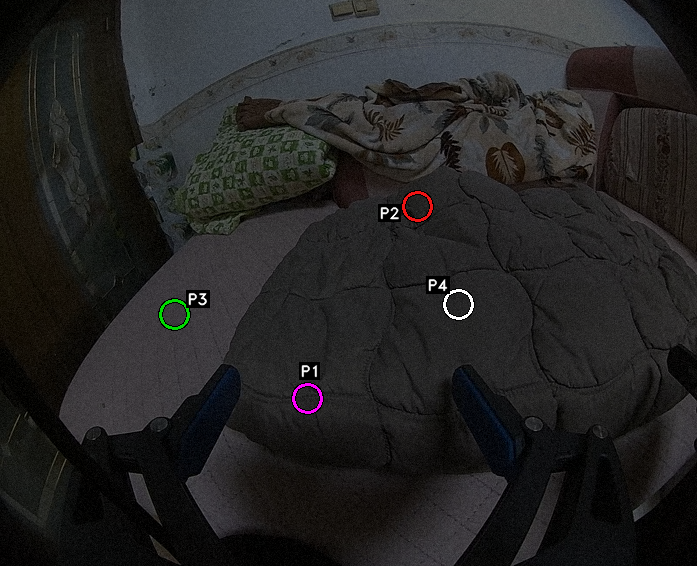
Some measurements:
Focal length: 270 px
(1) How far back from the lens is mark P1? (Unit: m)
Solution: approximately 0.144 m
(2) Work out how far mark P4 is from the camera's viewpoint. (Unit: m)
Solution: approximately 0.159 m
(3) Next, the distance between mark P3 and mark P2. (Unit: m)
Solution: approximately 0.445 m
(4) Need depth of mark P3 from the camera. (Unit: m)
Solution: approximately 0.423 m
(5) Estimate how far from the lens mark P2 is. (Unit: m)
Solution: approximately 0.270 m
